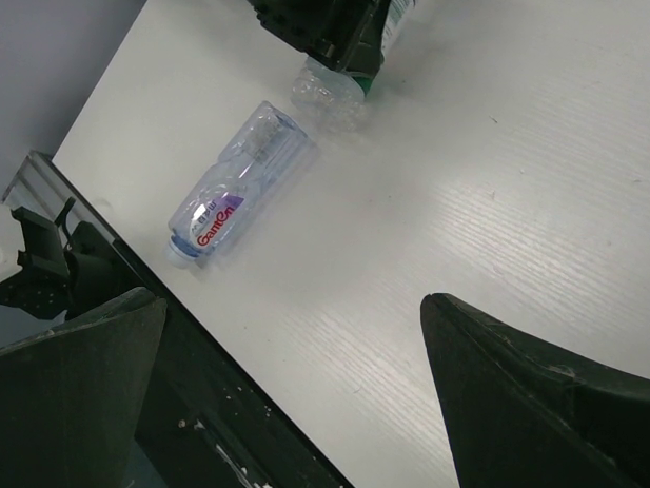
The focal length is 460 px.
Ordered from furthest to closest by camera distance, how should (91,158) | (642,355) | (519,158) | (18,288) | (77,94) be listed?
1. (77,94)
2. (91,158)
3. (18,288)
4. (519,158)
5. (642,355)

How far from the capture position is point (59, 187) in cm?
60.0

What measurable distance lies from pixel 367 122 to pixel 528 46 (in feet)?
0.465

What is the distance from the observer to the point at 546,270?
33.4 cm

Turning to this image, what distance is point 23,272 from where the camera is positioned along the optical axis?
379mm

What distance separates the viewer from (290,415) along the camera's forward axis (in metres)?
0.394

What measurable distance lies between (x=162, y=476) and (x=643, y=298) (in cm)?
43.3

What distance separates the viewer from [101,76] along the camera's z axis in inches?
24.22

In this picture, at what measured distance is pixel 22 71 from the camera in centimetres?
58.2

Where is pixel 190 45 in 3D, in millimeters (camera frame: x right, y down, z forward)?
(-166, -244, 547)

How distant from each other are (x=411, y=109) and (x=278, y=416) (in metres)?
0.296

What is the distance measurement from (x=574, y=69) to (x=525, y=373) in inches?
13.61

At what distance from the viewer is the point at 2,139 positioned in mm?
611

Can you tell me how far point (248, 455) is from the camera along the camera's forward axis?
0.402 metres

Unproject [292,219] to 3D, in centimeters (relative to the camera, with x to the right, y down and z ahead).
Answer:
(-3.2, -2.3, 43.4)

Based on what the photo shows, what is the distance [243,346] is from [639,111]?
36.8cm

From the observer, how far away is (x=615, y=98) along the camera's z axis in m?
0.337

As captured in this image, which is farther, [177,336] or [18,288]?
[177,336]

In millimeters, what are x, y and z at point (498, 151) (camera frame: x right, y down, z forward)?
(136, -73, 365)

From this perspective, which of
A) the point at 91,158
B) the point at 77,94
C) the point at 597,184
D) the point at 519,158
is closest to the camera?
the point at 597,184

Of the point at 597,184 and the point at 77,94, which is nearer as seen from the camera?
the point at 597,184

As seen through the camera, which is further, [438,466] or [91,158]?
[91,158]

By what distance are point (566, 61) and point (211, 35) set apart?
1.259 feet
